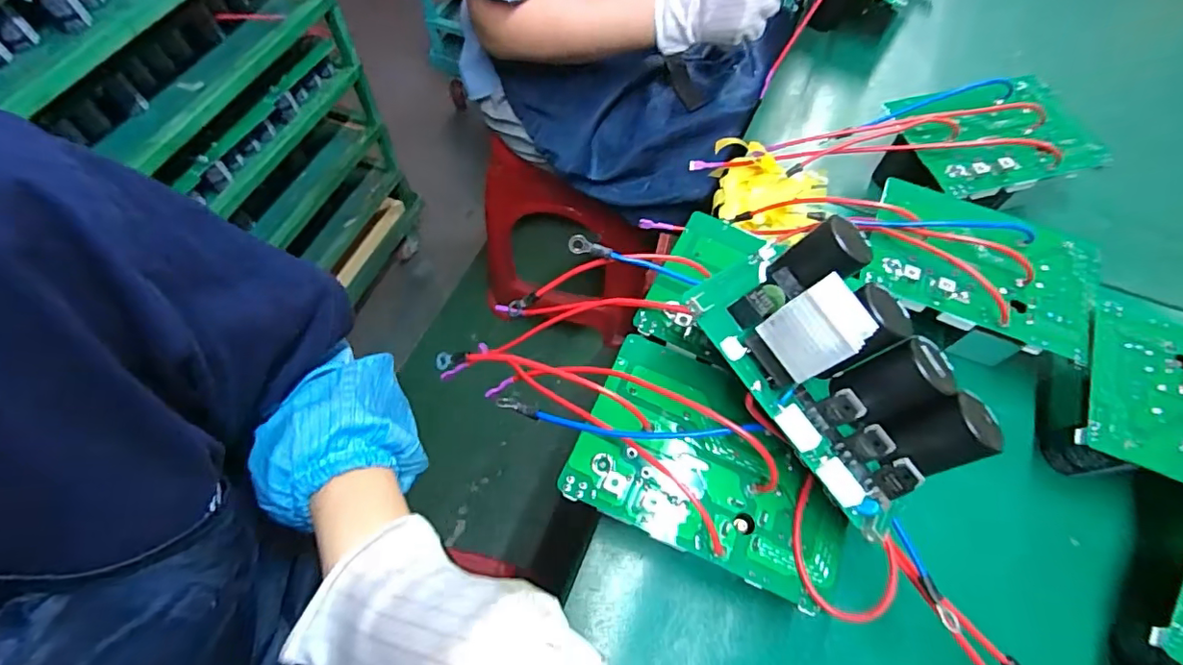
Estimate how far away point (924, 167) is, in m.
0.42
